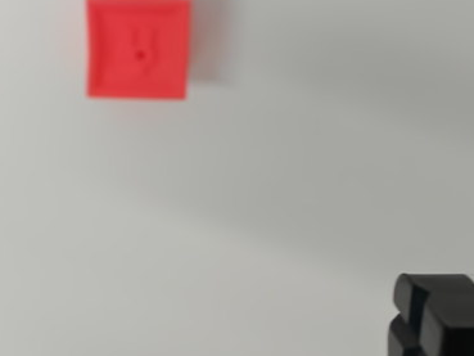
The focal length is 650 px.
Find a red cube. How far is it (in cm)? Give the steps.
Pixel: (139, 27)
Edges: (90, 42), (188, 44)
Span in pixels = sqrt((188 - 90)^2 + (44 - 42)^2) = 98 px
Real span: about 5.1 cm
Depth = focal length * real span / span in pixels = 650 * 5.1 / 98 = 33.8 cm
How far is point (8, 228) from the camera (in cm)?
42.3
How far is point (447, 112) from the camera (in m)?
0.400
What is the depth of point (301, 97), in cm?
39.8
